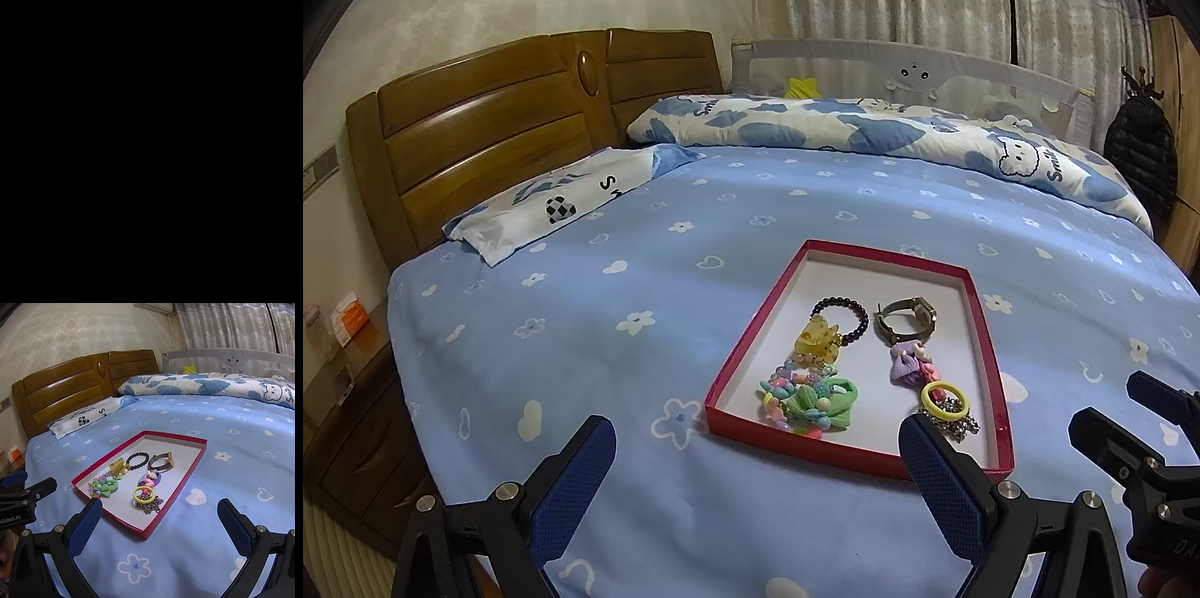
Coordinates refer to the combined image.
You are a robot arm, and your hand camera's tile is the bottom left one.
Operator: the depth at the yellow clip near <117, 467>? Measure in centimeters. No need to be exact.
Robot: Close to 32 centimeters.
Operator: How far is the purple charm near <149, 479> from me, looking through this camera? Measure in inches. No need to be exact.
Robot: 10 inches, roughly.
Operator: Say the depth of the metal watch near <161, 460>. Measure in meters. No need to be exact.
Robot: Its depth is about 0.35 meters.
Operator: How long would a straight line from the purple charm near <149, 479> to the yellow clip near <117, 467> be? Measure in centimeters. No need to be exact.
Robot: Approximately 9 centimeters.
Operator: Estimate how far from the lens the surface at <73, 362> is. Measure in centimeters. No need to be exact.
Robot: It's roughly 97 centimeters from the lens.
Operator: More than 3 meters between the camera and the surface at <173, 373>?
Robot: no
